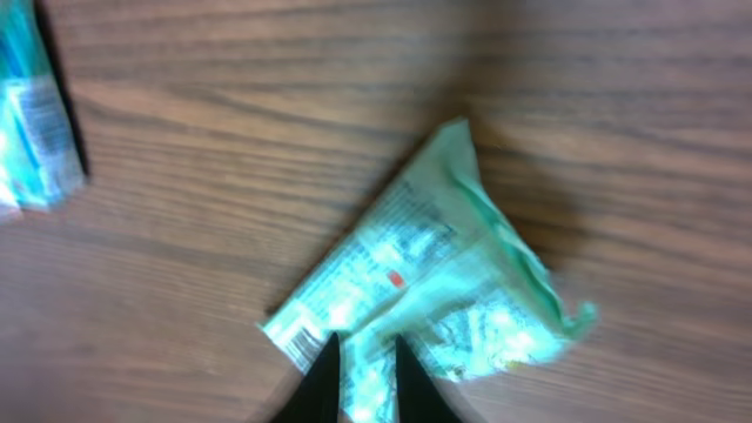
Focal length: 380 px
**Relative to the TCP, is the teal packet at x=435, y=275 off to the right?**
yes

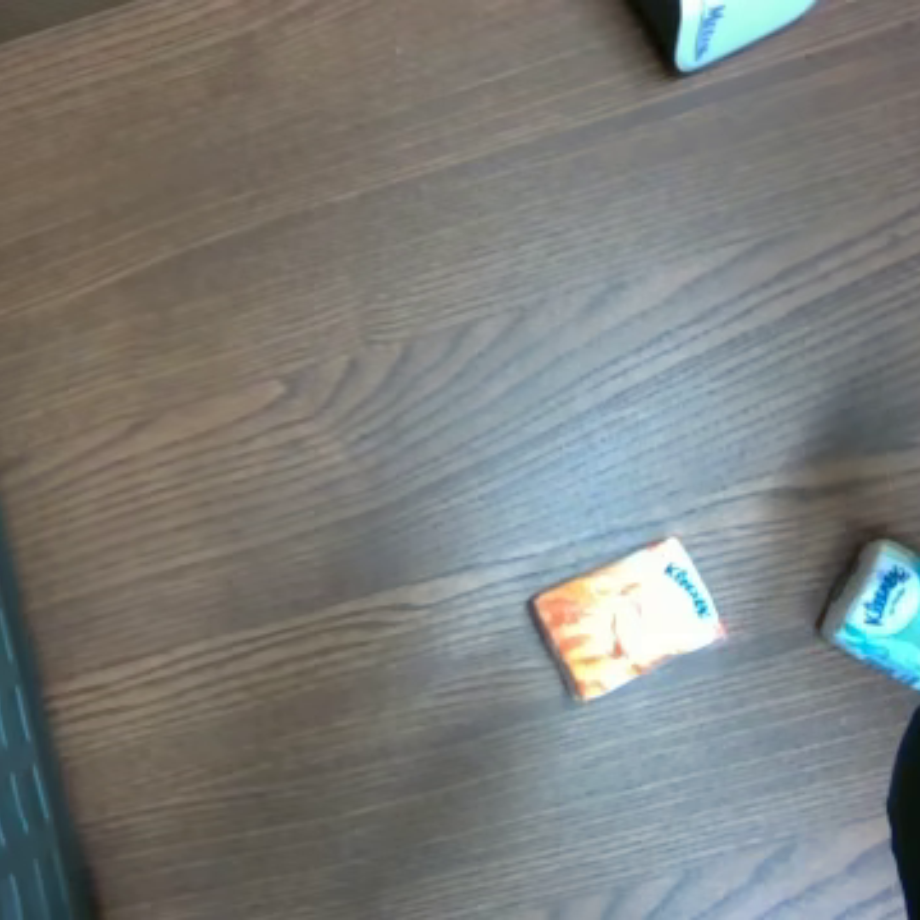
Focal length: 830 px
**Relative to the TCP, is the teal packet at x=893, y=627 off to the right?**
yes

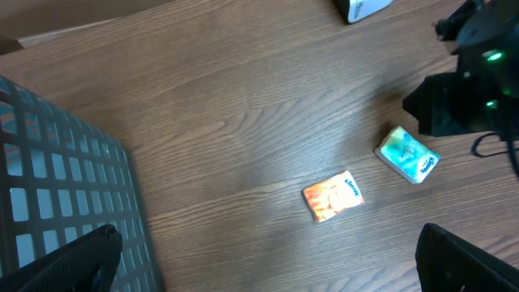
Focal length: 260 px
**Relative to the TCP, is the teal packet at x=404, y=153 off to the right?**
yes

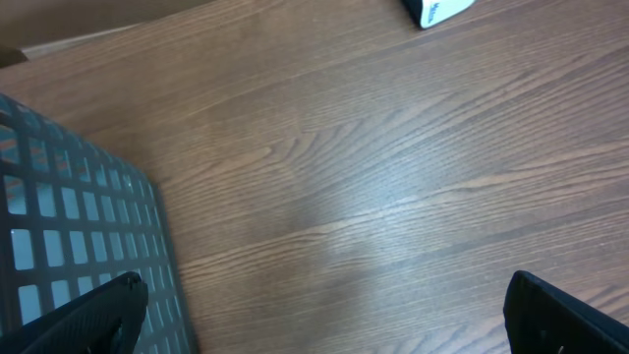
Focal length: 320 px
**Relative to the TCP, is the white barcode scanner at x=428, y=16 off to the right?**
yes

